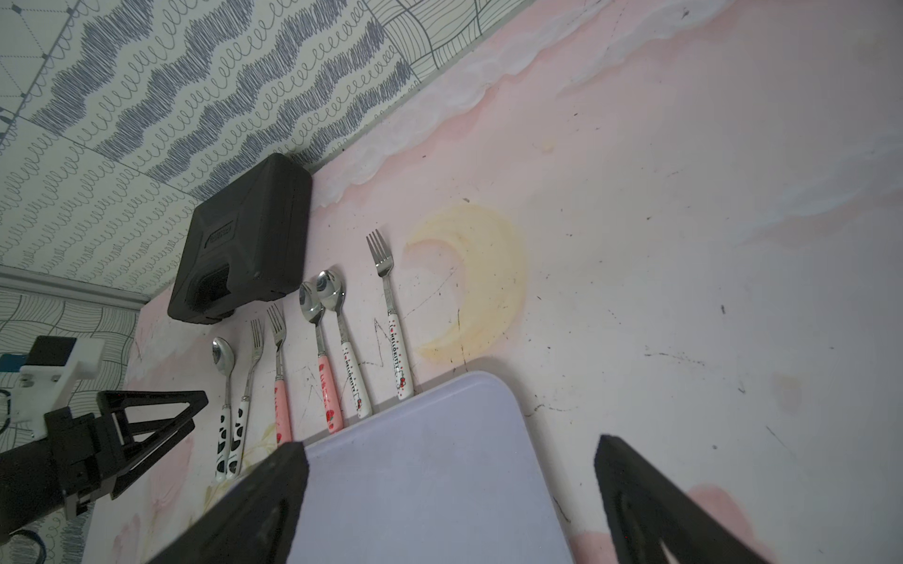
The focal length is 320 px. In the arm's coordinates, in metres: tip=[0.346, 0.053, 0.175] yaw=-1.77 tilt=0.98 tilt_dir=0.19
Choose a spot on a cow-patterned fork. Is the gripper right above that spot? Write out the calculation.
Cow-patterned fork: pixel (233, 468)
Where the gripper would land: (562, 440)
Gap right in the image ≈ -0.400 m
Gap up in the image ≈ -0.040 m
Image right, in the arm's axes = (cos(yaw), sin(yaw)) = (cos(-1.77), sin(-1.77)) = (-0.198, -0.980)
Image up, in the arm's axes = (-sin(yaw), cos(yaw)) = (0.980, -0.198)
Move = gap right × image right + gap up × image up = -0.400 × (-0.198, -0.980) + (-0.040) × (0.980, -0.198) = (0.040, 0.400) m
Target = tip + move = (0.346, 0.053) + (0.040, 0.400) = (0.386, 0.453) m
Length of the move = √(0.040² + 0.400²) = 0.402 m
Lined up (within 0.02 m)? 0.402 ≥ 0.02, so no
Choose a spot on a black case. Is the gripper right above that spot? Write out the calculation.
Black case: pixel (242, 255)
Where the gripper would land: (562, 440)
Gap right in the image ≈ -0.352 m
Gap up in the image ≈ 0.191 m
Image right, in the arm's axes = (cos(yaw), sin(yaw)) = (cos(-1.77), sin(-1.77)) = (-0.198, -0.980)
Image up, in the arm's axes = (-sin(yaw), cos(yaw)) = (0.980, -0.198)
Move = gap right × image right + gap up × image up = -0.352 × (-0.198, -0.980) + 0.191 × (0.980, -0.198) = (0.257, 0.307) m
Target = tip + move = (0.346, 0.053) + (0.257, 0.307) = (0.603, 0.360) m
Length of the move = √(0.257² + 0.307²) = 0.400 m
Lined up (within 0.02 m)? 0.400 ≥ 0.02, so no
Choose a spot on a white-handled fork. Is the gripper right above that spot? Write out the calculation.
White-handled fork: pixel (377, 245)
Where the gripper would land: (562, 440)
Gap right in the image ≈ -0.187 m
Gap up in the image ≈ 0.192 m
Image right, in the arm's axes = (cos(yaw), sin(yaw)) = (cos(-1.77), sin(-1.77)) = (-0.198, -0.980)
Image up, in the arm's axes = (-sin(yaw), cos(yaw)) = (0.980, -0.198)
Move = gap right × image right + gap up × image up = -0.187 × (-0.198, -0.980) + 0.192 × (0.980, -0.198) = (0.225, 0.145) m
Target = tip + move = (0.346, 0.053) + (0.225, 0.145) = (0.571, 0.198) m
Length of the move = √(0.225² + 0.145²) = 0.268 m
Lined up (within 0.02 m)? 0.268 ≥ 0.02, so no
